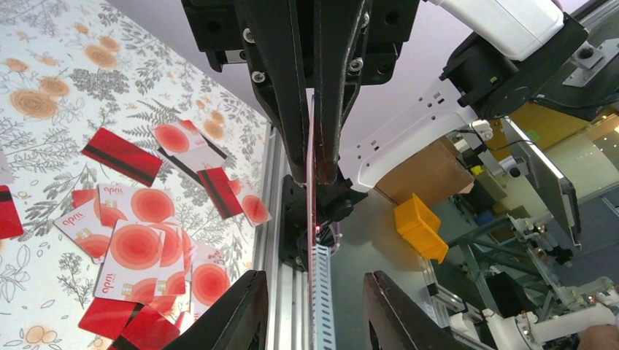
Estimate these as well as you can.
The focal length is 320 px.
measured depth of the spot at column 390, row 144 = 44.4 cm
the spot at column 360, row 138 distance to camera = 84.8 cm
distance camera to the spot at column 533, row 32 = 30.4 cm
camera distance difference the spot at column 291, row 297 vs the spot at column 39, row 152 = 14.1 cm
range to the spot at column 485, row 261 = 336.3 cm
